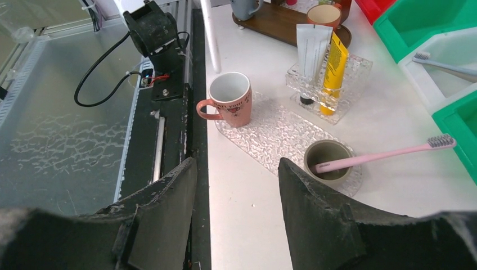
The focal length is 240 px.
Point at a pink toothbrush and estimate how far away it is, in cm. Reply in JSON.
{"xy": [442, 142], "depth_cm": 24.1}
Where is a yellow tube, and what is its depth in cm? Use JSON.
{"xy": [338, 50], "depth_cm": 32.6}
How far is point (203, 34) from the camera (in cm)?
65.0
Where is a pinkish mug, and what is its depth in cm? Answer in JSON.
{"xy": [230, 89], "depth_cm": 42.1}
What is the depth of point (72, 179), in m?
0.455
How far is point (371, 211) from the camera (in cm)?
7.0
